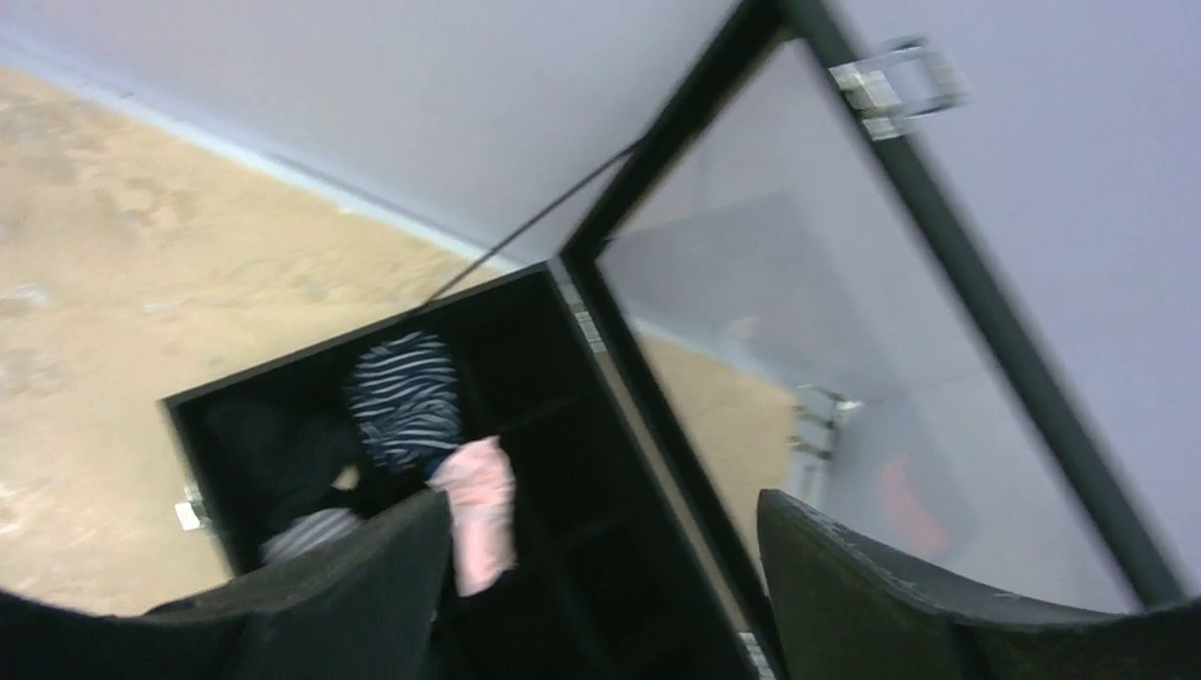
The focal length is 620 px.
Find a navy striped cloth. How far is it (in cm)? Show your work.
Pixel: (402, 386)
Edges: (386, 342), (431, 471)
Span in the image = √((431 - 386)² + (471 - 342)²) = 137 px
True span ≈ 8.8 cm
Distance = focal length · true span / span in the image = 620 · 8.8 / 137 = 39.8 cm
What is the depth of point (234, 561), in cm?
31.4
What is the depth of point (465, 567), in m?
0.380
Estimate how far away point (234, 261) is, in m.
0.430
